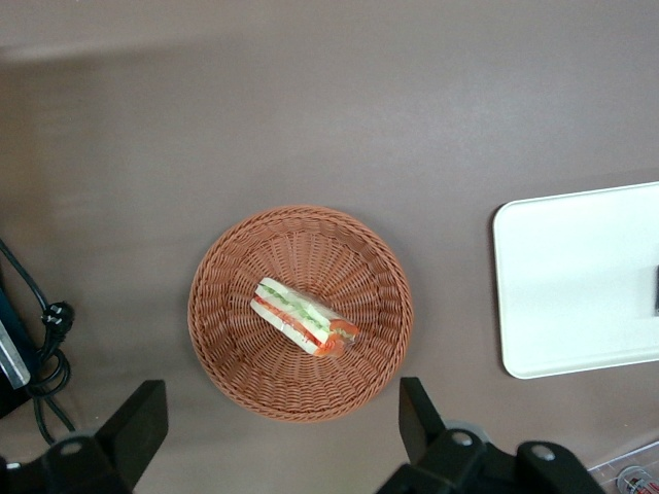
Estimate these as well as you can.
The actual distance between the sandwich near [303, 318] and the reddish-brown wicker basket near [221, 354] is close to 15 cm.
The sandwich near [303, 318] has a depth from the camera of 47 cm.
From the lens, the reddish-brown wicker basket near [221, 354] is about 55 cm away.
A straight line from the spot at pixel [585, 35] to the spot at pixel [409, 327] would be 46 cm long.
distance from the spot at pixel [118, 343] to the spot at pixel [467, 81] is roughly 62 cm
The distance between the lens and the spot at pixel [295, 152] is 55 cm.
